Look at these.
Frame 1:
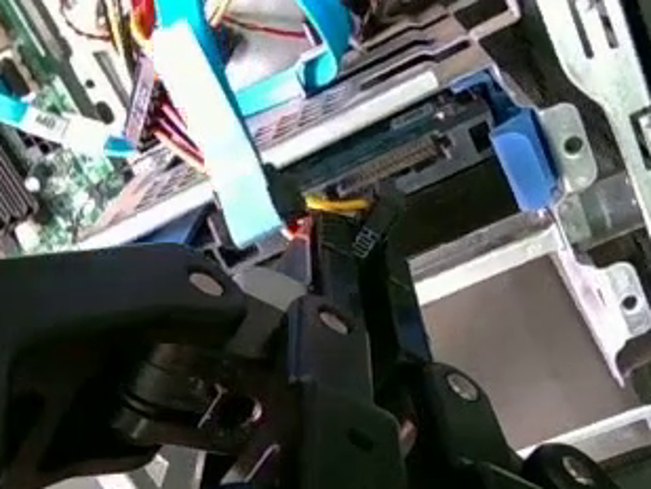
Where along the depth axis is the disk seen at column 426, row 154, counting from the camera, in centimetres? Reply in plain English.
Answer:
Roughly 16.9cm.
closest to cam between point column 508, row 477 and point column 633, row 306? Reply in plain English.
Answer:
point column 508, row 477
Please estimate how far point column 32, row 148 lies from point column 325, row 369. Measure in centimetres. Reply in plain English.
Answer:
Straight line: 23.5cm.
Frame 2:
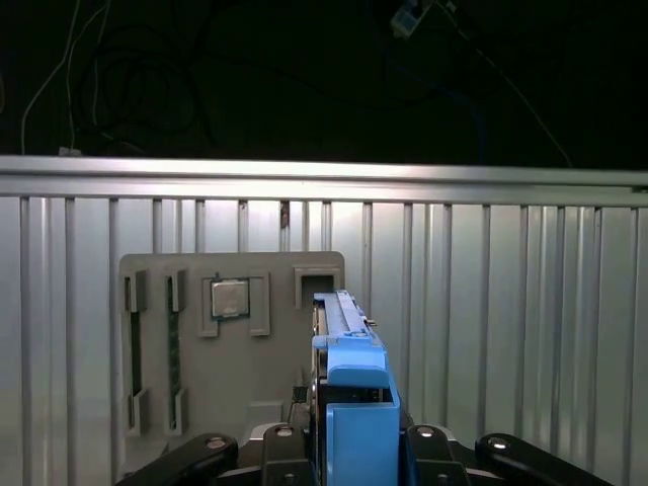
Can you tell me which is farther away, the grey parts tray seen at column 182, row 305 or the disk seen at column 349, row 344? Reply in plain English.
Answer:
The grey parts tray is further away.
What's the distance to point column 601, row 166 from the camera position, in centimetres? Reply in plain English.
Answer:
That's 128.1cm.
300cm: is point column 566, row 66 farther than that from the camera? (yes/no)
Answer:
no
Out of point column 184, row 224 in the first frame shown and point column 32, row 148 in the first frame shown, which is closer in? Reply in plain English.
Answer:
Pretty sure it's point column 184, row 224 in the first frame shown.
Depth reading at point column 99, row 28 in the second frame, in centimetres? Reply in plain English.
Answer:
The camera is 115.1cm from point column 99, row 28 in the second frame.
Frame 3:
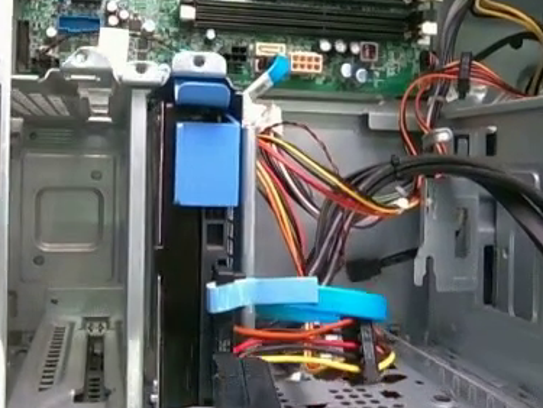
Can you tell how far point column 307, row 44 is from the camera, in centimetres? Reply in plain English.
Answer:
It's 32.8cm away.
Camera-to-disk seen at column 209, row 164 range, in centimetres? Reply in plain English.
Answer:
The depth is 17.7cm.
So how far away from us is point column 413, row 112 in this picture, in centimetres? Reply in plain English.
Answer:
It's 35.6cm away.
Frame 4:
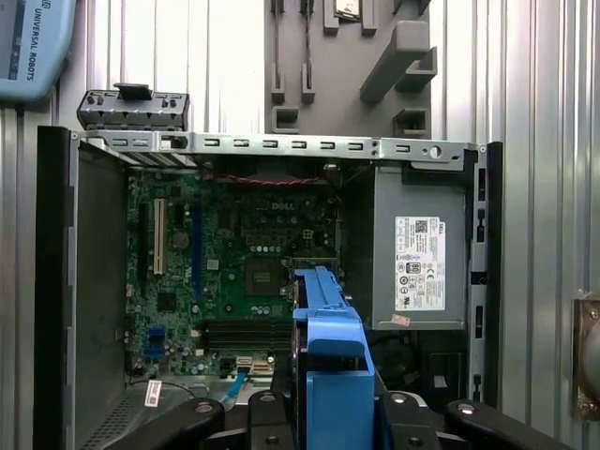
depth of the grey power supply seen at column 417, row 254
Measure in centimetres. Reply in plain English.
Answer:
Around 30.5cm.
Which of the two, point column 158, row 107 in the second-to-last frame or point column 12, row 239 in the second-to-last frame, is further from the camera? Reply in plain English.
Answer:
That would be point column 12, row 239 in the second-to-last frame.
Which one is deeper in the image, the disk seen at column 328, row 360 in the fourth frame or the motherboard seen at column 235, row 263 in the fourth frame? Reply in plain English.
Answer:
My answer is the motherboard.
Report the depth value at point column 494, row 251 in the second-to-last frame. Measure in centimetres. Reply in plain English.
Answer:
Somewhere near 31.9cm.
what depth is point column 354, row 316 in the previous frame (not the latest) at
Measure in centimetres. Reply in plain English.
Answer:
19.0cm from the camera.
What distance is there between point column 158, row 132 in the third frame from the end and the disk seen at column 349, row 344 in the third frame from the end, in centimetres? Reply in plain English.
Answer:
Around 121.5cm, point to point.
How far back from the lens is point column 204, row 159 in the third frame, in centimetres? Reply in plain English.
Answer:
Approximately 17.7cm.
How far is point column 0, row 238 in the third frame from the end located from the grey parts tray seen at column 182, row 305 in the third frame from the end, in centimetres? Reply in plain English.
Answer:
17.7cm
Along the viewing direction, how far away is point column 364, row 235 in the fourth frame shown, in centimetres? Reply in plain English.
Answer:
Approximately 33.7cm.
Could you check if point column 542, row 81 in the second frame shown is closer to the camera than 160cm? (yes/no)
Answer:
yes
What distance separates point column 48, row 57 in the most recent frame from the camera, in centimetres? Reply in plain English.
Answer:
Close to 40.5cm.
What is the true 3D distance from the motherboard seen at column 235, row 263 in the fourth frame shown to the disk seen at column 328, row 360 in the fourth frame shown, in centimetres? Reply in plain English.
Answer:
They're about 32.9cm apart.
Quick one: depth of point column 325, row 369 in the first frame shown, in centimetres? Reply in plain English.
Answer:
About 10.7cm from the camera.
